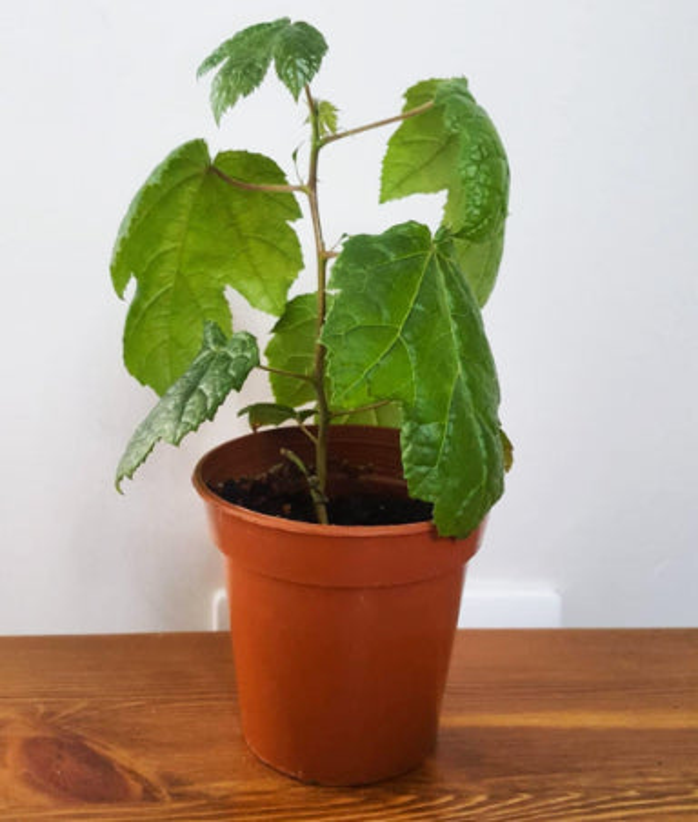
- Guess how far the pot rim located at (299,522) is from the lens. [cm] Roughly is fine. Spell it out.
- fifty-eight centimetres
- need distance the plant stem located at (320,308) to the green leaf located at (422,366)
[cm] Roughly is fine. Spell it out.
- eight centimetres
- Could you check which is nearer to the camera, the brown plastic pot located at (337,619) or point (49,662)?
- the brown plastic pot located at (337,619)
- From where this photo was taken, how far away is the plant stem located at (320,308), in cm? Roughly is fine. Spell it out.
- sixty-two centimetres
